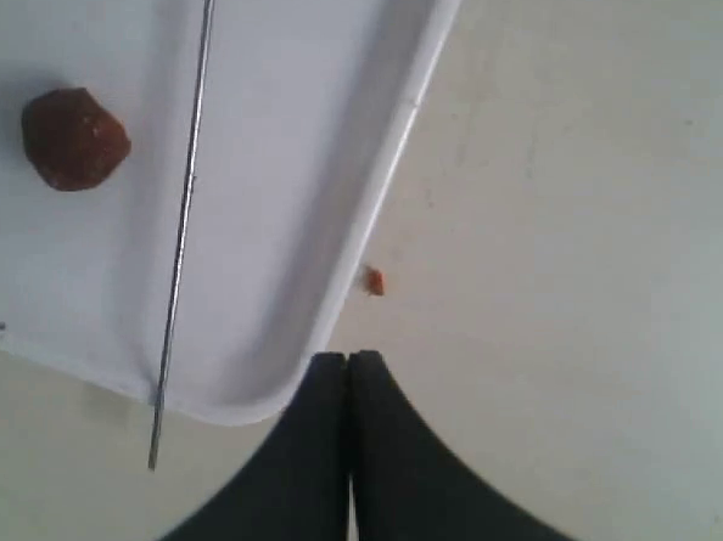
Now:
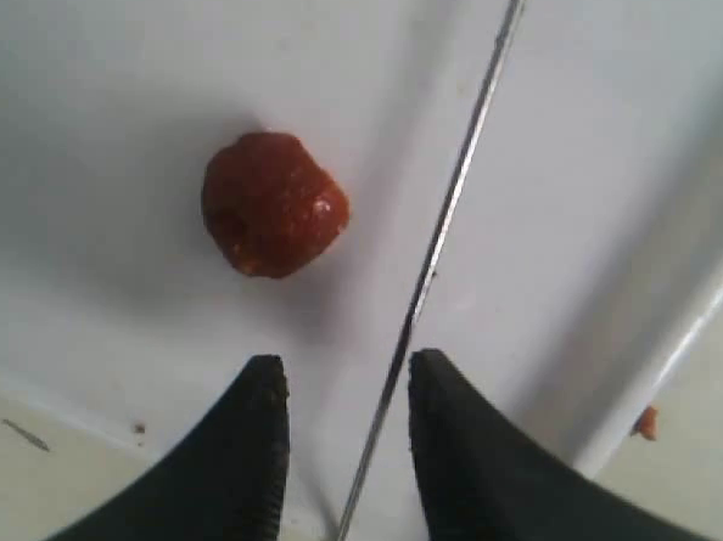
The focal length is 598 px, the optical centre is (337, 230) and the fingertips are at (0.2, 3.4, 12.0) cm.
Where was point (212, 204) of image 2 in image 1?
[27, 139]
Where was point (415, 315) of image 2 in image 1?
[187, 209]
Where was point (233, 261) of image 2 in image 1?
[47, 180]
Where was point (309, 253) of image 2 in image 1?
[103, 171]
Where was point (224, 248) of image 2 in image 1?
[40, 171]
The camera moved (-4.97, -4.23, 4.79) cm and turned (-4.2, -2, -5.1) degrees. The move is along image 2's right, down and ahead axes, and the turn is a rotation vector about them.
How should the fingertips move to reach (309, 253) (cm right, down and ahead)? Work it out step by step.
Match in image 1: (103, 171)
Lens distortion: small
Corrected for the turn = (103, 171) rotated by (4.2, 2, 5.1) degrees = (132, 108)
Disparity in x = 132 - 309 = -177 px
Pixels from centre = 132 - 337 = -205 px
Depth = (focal length × move right - pixels from centre × move ahead) / disparity = (598 × (-4.97) - (-205) × 4.79) / (-177) = (-2972.06 - (-981.95)) / (-177) = -1990.11 / (-177) = 11.2 cm
Right of the camera = (x - centre x) × depth / focal length = (309 - 337) × 11.2 / 598 = -0.5 cm
Down from the camera = (y - centre y) × depth / focal length = (253 - 230) × 11.2 / 598 = 0.4 cm
From the fingertips = (right, down, depth) - fingertips = (-0.5, 0.4, 11.2) - (0.2, 3.4, 12.0) = (-0.7, -3.0, -0.8) cm
Between the fingers? no
